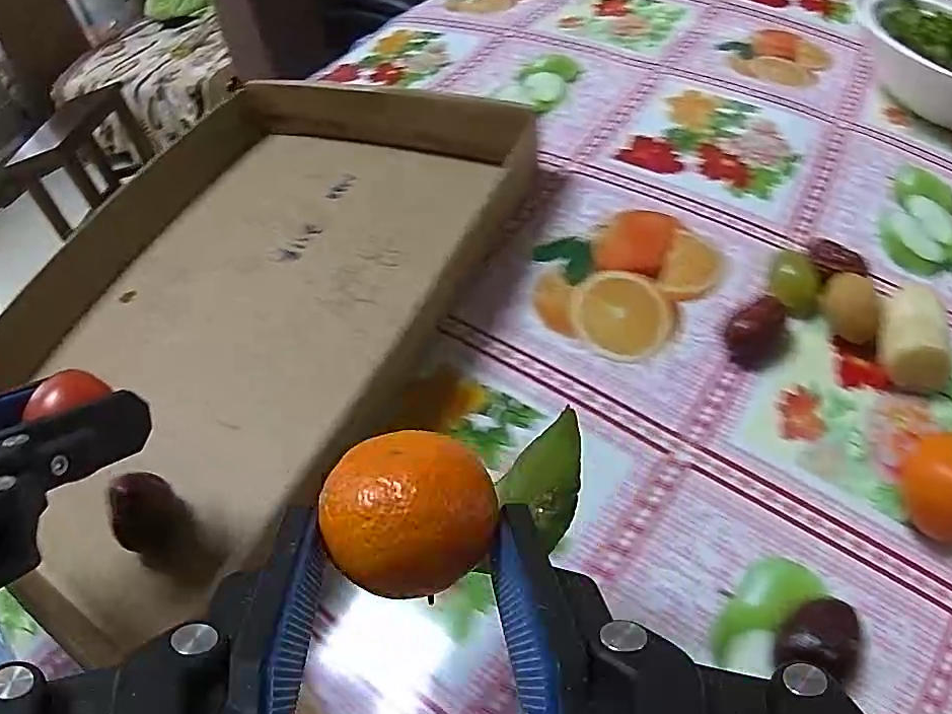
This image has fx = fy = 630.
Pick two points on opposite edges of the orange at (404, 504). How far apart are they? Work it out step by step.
Real size ≈ 3.2 cm
Opposite edges: (377, 438), (440, 590)
Size in pixels = √((440 - 377)² + (590 - 438)²) = 165 px
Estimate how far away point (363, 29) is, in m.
1.320
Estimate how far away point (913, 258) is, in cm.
21.7
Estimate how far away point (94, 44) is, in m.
2.639
